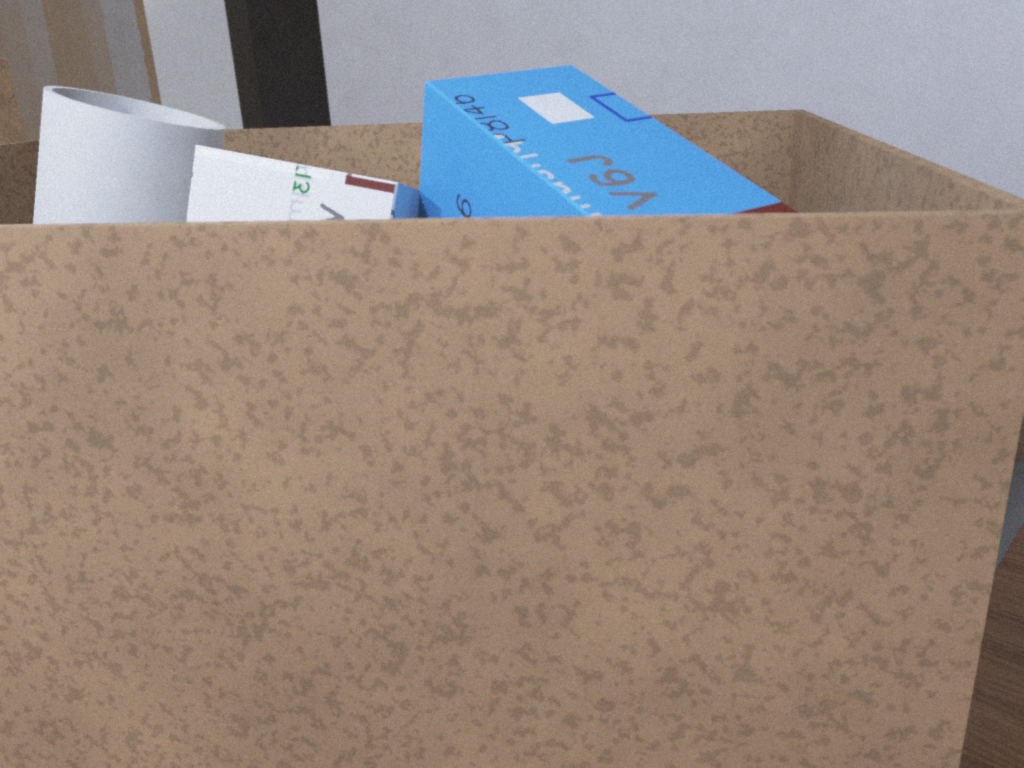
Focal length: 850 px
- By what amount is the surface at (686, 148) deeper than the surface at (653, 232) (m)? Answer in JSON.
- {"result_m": 0.125}
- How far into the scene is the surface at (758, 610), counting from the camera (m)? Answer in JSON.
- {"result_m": 0.178}
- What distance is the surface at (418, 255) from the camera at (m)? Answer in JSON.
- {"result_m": 0.163}
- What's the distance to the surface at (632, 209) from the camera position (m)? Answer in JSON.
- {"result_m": 0.243}
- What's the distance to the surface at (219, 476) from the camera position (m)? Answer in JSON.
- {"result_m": 0.189}
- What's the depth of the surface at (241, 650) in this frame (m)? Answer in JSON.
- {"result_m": 0.206}
